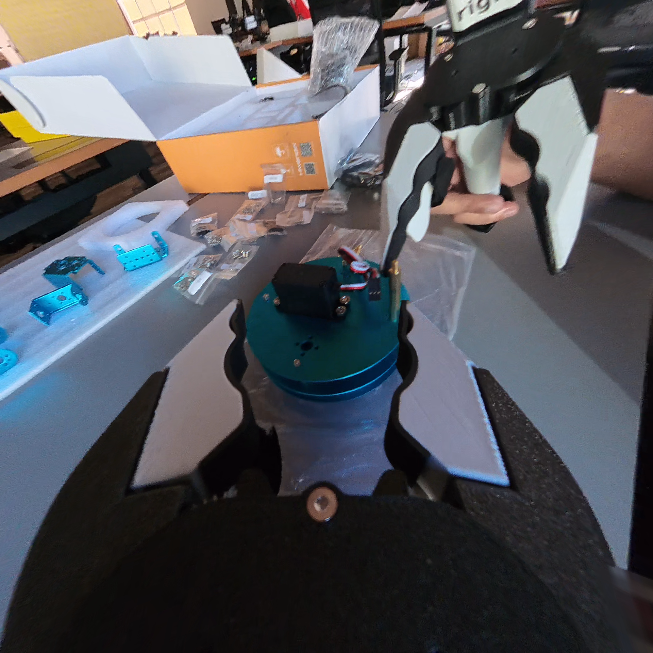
Seen from the camera, the black plug near (374, 288) lies at a depth of 18.8 centimetres.
From where the picture was taken, the black servo near (307, 289) is about 17.5 centimetres away.
The distance of the black servo near (307, 289) from the black plug near (374, 288) is about 4.7 centimetres.
